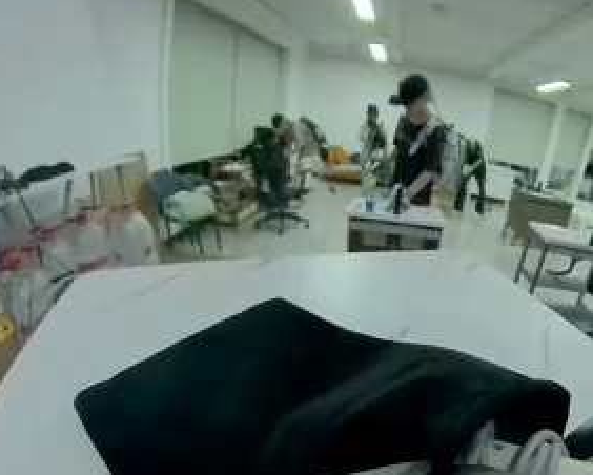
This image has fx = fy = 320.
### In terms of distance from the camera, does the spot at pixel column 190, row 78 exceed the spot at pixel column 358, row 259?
yes

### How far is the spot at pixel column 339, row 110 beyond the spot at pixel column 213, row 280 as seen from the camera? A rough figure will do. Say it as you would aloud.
five hundred fifty-eight centimetres

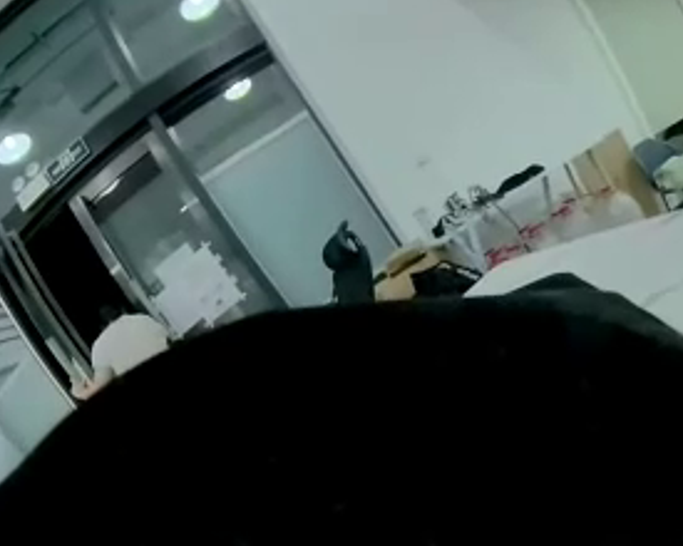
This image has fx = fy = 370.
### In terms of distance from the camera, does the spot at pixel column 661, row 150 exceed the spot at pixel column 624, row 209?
yes

